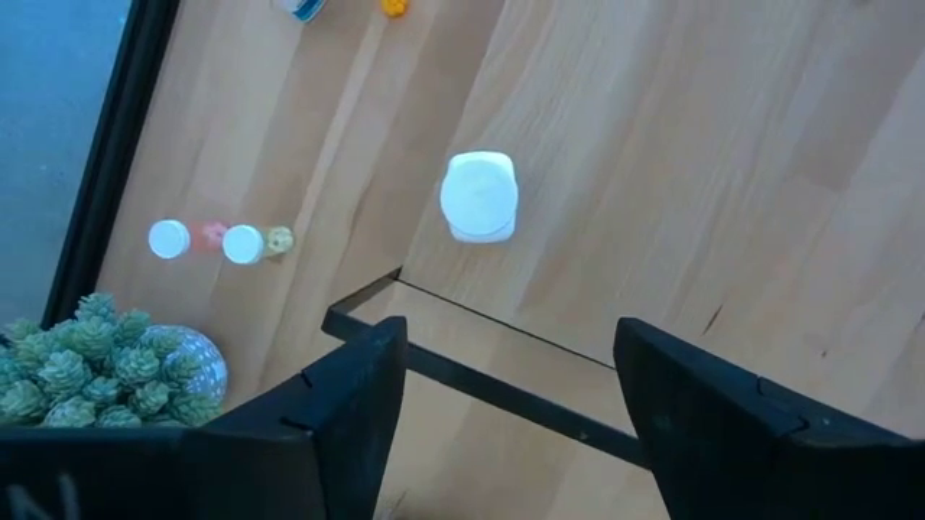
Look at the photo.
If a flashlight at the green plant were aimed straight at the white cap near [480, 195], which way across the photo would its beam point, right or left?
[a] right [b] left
[a]
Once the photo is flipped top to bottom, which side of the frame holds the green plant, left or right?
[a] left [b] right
[a]
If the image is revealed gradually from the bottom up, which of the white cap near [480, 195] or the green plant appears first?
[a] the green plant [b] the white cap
[a]
